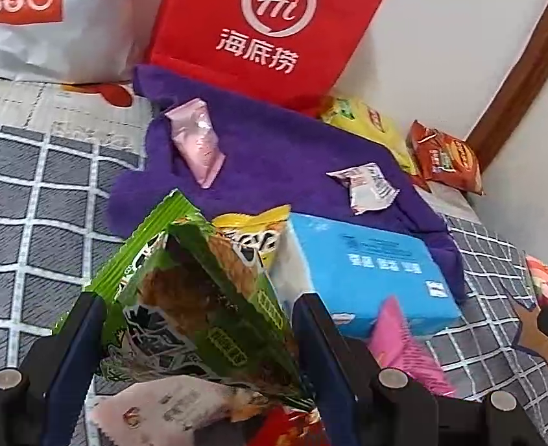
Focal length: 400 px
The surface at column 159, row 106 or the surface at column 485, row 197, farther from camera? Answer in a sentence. Of the pair the surface at column 159, row 106 and the surface at column 485, row 197, the one farther out is the surface at column 485, row 197.
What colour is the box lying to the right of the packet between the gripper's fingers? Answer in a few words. Blue and white
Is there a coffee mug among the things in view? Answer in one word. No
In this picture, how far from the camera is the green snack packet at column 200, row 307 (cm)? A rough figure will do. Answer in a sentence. In this image, the depth of the green snack packet at column 200, row 307 is roughly 10 centimeters.
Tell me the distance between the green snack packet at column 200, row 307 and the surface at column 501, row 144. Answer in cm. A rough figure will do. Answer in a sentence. The surface at column 501, row 144 lies at a distance from the green snack packet at column 200, row 307 of about 87 centimeters.
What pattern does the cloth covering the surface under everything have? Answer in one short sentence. It has a grid of light lines on a dark grey background.
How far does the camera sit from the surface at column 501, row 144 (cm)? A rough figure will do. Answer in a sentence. The photo places the surface at column 501, row 144 at a depth of 77 centimeters.
